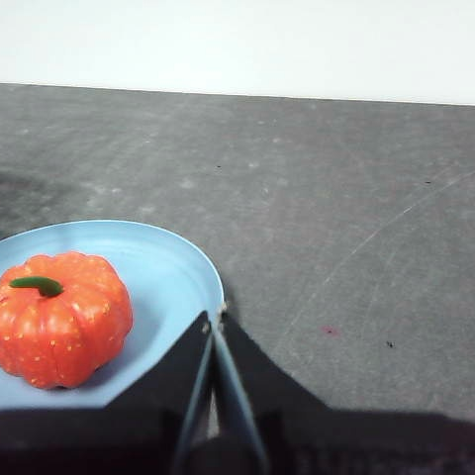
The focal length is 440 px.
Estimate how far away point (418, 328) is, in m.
0.295
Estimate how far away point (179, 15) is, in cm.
71.3
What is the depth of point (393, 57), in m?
0.674
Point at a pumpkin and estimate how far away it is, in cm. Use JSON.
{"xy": [59, 316], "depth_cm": 23.3}
